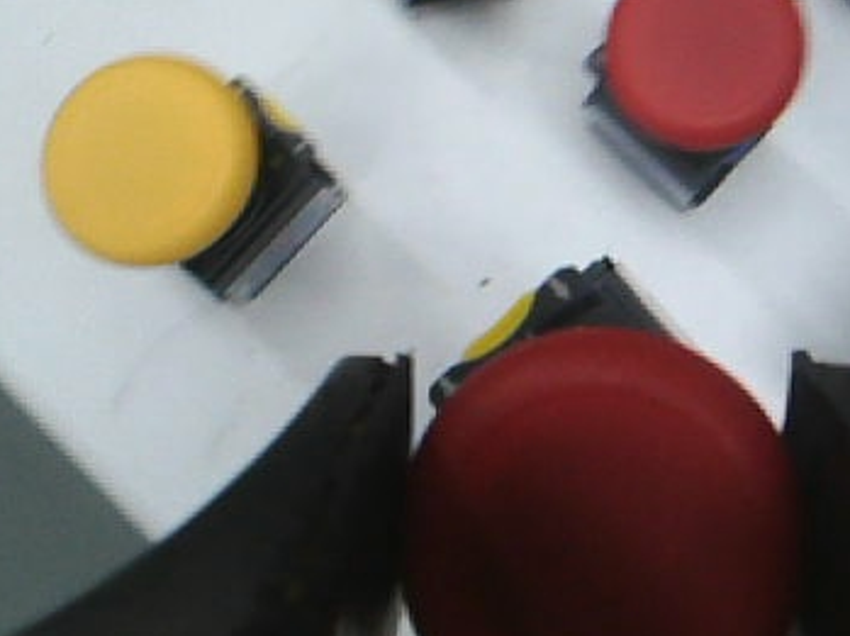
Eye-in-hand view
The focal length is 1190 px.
(1) Rotating the picture 90 degrees counterclockwise, which would sit farther left, the red button at pixel x=707, y=40 or the yellow button at pixel x=154, y=142?
Solution: The red button.
(2) If a person has spotted the red button at pixel x=707, y=40, is looking rightward in the picture the right advice for finding the yellow button at pixel x=154, y=142?
Solution: No.
(3) Which half of a mirrored copy of this photo contains the yellow button at pixel x=154, y=142, right or left?
Solution: Right.
(4) If the photo is revealed on screen with an upward wipe, which of the yellow button at pixel x=154, y=142 or the red button at pixel x=707, y=40 shows up first?
Solution: The yellow button.
(5) If a pan meant to centre the red button at pixel x=707, y=40 went the right way but far too far, which edge of the view would the red button at pixel x=707, y=40 drift toward, right or left?
Solution: Left.
